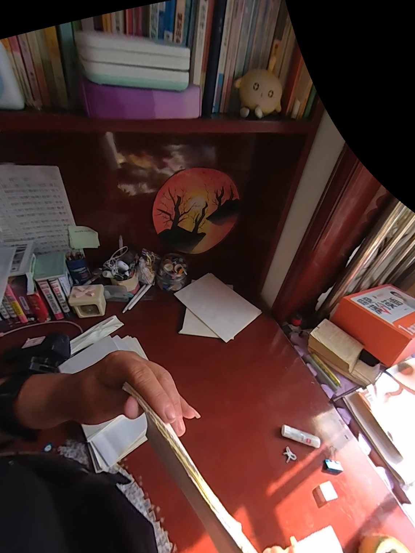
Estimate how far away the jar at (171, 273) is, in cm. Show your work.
Edges: (172, 253), (172, 292)
True size ≈ 14.7 cm
Apparent size = 292 − 253 = 39 px
Focal length ≈ 230 px
Distance = focal length × true size / apparent size = 230 × 14.7 / 39 = 86.7 cm
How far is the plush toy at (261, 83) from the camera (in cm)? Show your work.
Edges: (272, 56), (271, 113)
True size ≈ 11.8 cm
Apparent size = √((272 − 271)² + (113 − 56)²) = 57 px
Distance = focal length × true size / apparent size = 230 × 11.8 / 57 = 47.6 cm
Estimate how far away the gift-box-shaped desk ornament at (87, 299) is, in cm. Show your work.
Edges: (68, 302), (106, 302)
True size ≈ 12.2 cm
Apparent size = 106 − 68 = 38 px
Distance = focal length × true size / apparent size = 230 × 12.2 / 38 = 73.8 cm
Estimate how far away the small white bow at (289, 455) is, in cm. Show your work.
Edges: (287, 446), (293, 461)
True size ≈ 3.7 cm
Apparent size = √((293 − 287)² + (461 − 446)²) = 16 px
Distance = focal length × true size / apparent size = 230 × 3.7 / 16 = 53.2 cm
